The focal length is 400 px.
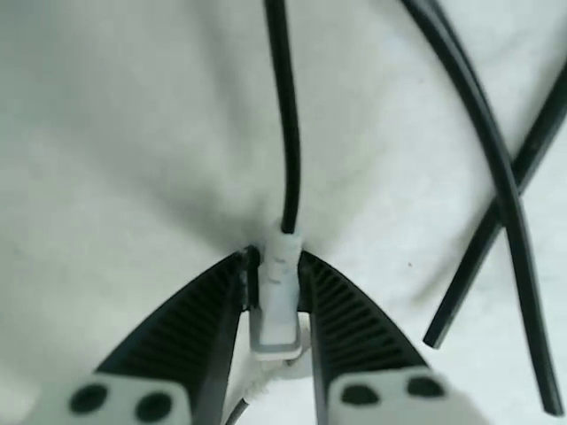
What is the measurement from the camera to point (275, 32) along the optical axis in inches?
3.12

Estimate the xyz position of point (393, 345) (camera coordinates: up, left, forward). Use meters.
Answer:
(-0.029, -0.023, 0.088)

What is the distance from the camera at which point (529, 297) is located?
10.9cm

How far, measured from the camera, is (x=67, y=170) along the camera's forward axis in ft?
0.339

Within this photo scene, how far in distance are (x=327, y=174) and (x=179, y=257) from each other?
0.168ft

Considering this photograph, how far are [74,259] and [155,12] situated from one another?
0.258 ft

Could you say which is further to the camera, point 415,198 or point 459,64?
point 415,198

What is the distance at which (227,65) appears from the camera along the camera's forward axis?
0.277 feet

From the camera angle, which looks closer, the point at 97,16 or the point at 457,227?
the point at 97,16

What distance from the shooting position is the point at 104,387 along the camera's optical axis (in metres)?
0.074

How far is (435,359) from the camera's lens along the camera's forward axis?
135 mm

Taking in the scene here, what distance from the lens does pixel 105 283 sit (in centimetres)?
12.7

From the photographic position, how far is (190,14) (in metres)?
0.079

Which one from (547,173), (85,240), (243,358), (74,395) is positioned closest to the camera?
(74,395)

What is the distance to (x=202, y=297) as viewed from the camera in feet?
0.332

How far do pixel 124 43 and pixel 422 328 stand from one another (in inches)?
4.47

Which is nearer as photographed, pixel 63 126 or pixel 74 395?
pixel 74 395

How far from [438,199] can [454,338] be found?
5.5cm

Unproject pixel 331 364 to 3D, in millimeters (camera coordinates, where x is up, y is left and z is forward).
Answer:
(-33, -9, 86)

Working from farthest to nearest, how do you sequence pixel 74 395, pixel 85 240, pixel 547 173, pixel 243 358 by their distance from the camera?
pixel 243 358 → pixel 85 240 → pixel 547 173 → pixel 74 395

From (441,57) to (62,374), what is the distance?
0.174m

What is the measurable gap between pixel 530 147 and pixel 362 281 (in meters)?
0.055

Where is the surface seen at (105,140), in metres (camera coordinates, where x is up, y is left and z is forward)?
(0.018, 0.045, 0.097)
